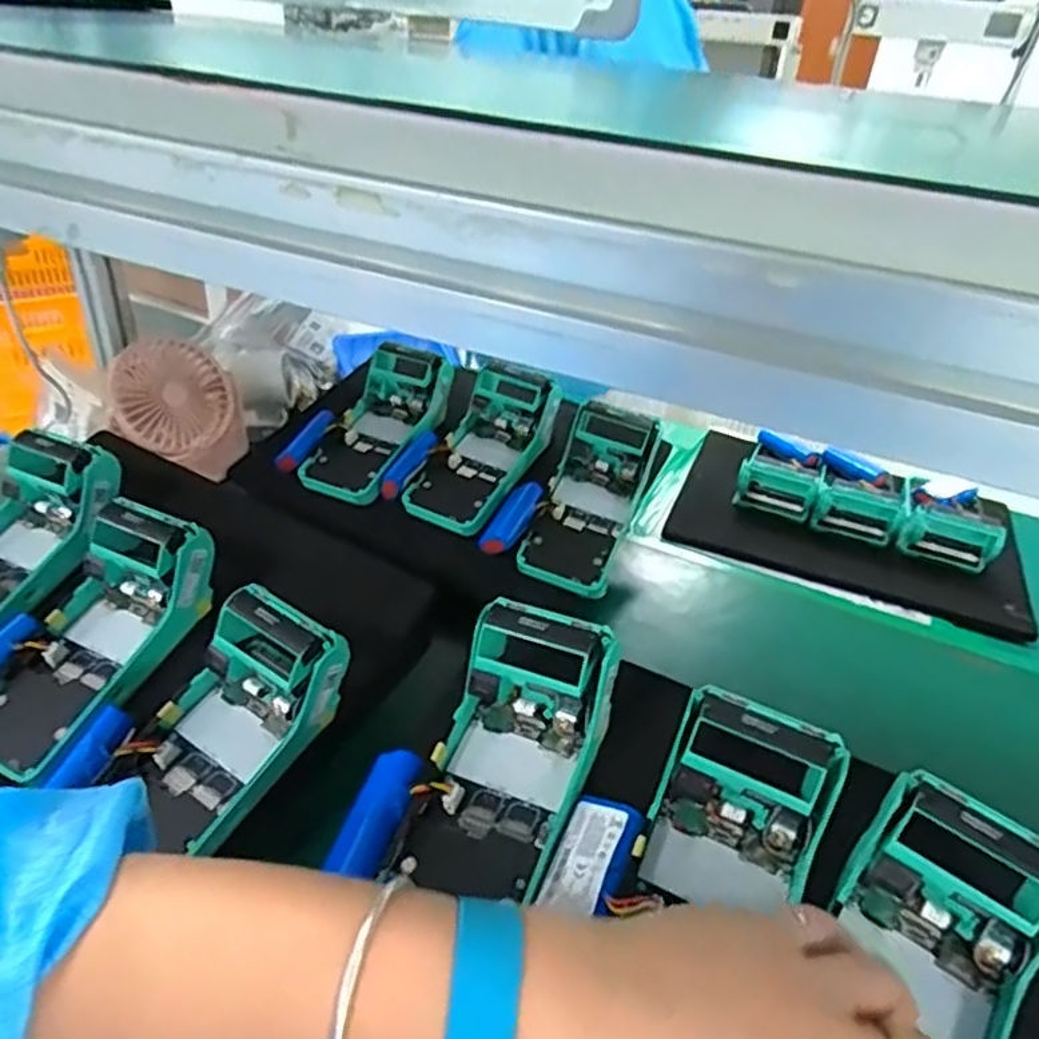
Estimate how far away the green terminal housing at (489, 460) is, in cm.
68.7
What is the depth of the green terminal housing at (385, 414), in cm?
71.8
